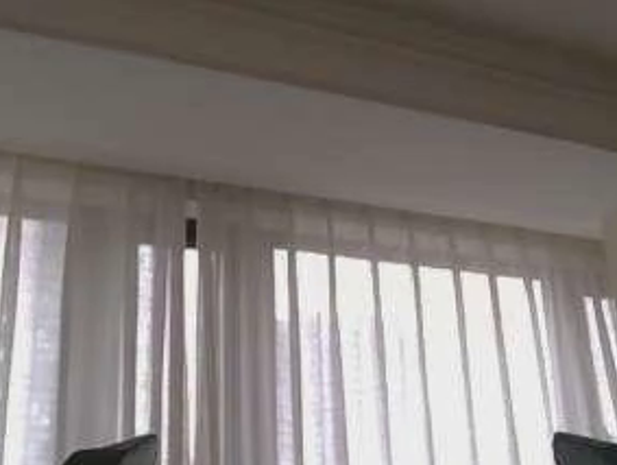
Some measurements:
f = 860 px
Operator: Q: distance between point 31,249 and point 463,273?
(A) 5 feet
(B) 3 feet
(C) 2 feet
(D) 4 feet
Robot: A
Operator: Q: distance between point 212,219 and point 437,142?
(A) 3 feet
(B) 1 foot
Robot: A
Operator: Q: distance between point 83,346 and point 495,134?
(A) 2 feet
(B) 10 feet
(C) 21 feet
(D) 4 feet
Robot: D
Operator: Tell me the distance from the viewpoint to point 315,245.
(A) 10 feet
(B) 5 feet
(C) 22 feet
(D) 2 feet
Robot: A
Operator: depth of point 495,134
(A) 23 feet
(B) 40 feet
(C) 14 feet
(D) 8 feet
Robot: D
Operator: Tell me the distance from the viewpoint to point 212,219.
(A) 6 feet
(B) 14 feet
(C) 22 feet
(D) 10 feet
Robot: D
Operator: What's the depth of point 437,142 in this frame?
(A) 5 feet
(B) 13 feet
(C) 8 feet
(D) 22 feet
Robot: C
